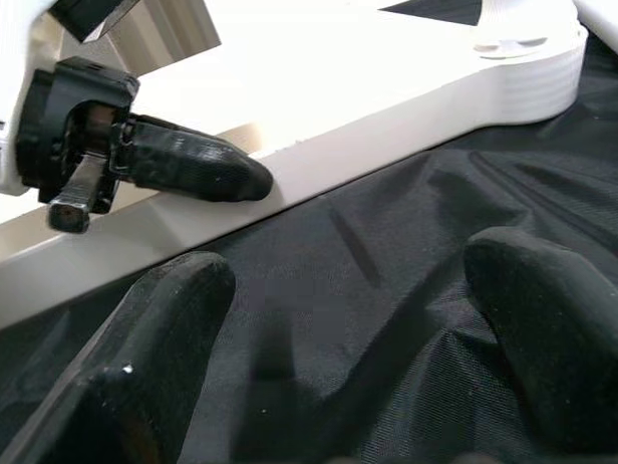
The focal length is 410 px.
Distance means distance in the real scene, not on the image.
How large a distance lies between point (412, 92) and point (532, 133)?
2.57 inches

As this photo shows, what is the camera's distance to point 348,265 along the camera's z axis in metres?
0.158

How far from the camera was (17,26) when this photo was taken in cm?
13.0

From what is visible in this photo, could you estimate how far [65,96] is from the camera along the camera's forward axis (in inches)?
5.54

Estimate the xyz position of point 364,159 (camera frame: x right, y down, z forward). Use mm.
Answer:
(28, -36, 201)

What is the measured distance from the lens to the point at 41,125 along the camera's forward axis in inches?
5.47

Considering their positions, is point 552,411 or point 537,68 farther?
point 537,68

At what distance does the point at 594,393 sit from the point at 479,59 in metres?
0.189

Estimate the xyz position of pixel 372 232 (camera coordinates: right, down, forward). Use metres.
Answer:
(0.027, 0.000, 0.169)

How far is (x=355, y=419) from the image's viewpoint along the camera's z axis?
3.97 inches

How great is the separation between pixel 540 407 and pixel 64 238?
0.184 metres

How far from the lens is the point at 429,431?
0.089 metres

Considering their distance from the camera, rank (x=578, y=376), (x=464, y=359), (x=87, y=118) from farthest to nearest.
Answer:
1. (x=87, y=118)
2. (x=464, y=359)
3. (x=578, y=376)

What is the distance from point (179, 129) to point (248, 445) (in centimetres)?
11.9

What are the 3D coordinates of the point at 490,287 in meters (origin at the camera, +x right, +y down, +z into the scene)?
(0.041, 0.013, 0.090)

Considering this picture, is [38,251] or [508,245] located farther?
[38,251]

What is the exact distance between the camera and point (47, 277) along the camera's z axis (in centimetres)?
18.4

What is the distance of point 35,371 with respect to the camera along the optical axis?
0.535 ft

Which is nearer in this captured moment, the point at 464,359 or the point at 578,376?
the point at 578,376

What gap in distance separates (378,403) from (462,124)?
163mm

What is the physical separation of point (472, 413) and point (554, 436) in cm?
2.3

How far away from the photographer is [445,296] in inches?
4.93

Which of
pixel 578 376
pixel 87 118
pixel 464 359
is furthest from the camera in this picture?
pixel 87 118
